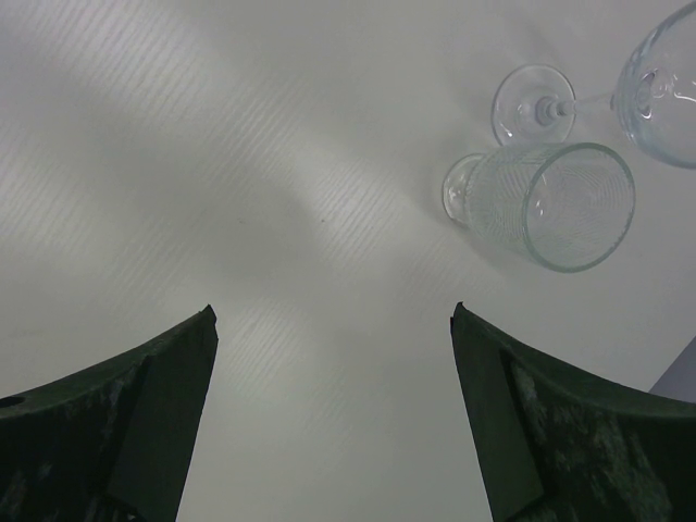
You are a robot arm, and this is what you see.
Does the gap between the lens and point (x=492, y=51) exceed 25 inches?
no

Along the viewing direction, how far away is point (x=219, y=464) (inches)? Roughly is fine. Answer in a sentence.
I'd say 13 inches.

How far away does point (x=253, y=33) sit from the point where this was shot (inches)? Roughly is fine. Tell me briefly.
11 inches, roughly.

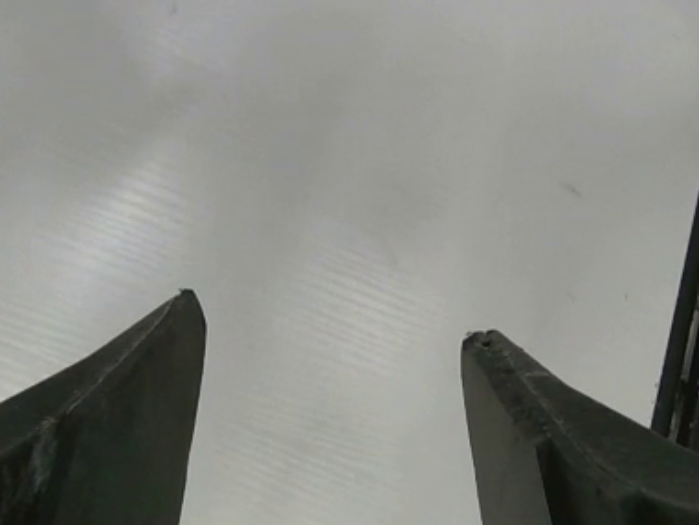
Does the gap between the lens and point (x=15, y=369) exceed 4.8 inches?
yes

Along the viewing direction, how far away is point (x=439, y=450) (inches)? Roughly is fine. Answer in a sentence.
I'd say 14 inches.

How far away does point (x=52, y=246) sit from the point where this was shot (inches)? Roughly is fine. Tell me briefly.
12 inches, roughly.

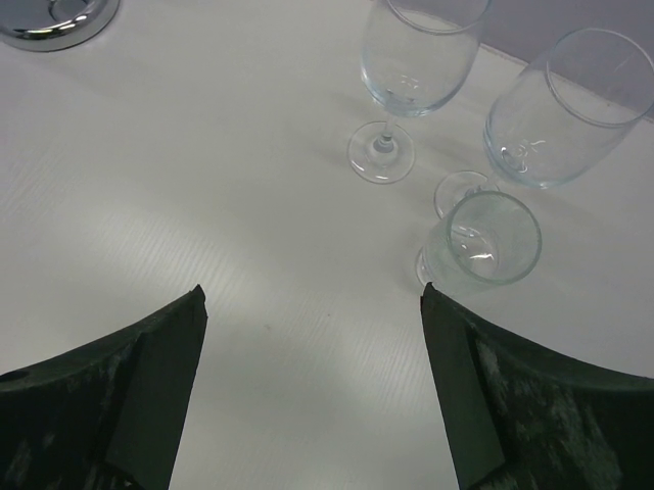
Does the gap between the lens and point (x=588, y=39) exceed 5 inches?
yes

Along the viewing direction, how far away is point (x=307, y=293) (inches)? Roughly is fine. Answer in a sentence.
I'd say 15 inches.

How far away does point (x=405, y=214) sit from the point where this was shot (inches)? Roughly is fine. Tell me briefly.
16 inches, roughly.

